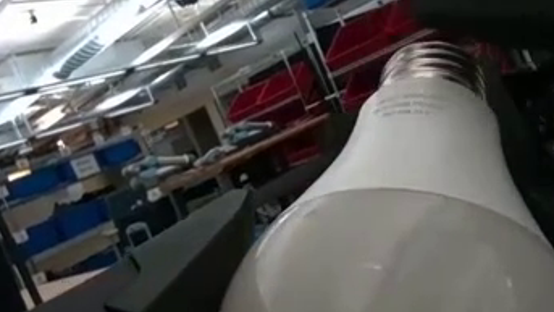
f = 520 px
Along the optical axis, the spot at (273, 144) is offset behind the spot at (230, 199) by 3.96 m.
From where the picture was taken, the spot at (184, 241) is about 0.08 m away.
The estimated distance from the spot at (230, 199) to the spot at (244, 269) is 0.02 m.
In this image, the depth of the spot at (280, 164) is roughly 4.17 m.
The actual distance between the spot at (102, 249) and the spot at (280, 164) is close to 1.58 m.
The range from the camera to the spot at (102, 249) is 4.44 m.
